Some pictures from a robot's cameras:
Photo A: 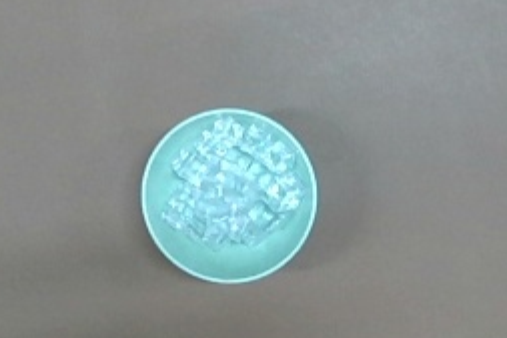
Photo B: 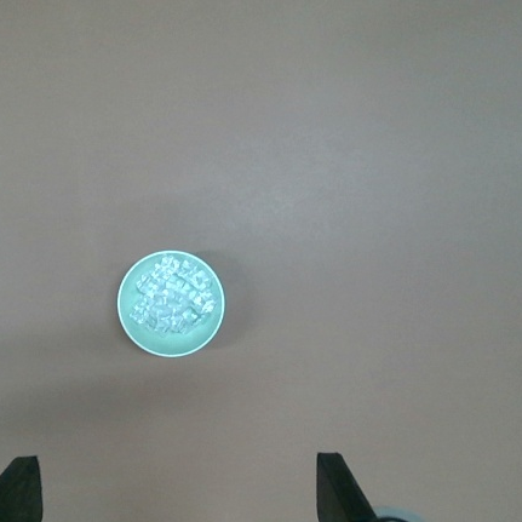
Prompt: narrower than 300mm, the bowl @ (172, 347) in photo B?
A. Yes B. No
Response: A. Yes

